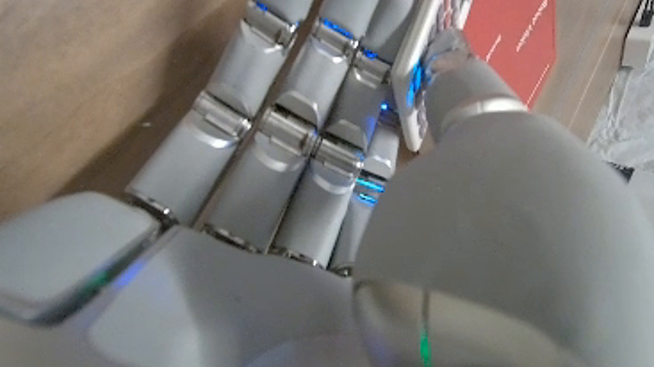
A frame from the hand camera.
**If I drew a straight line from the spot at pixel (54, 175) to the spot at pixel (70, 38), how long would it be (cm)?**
3.7

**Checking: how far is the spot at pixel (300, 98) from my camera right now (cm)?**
10.8

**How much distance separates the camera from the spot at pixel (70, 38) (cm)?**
11.2

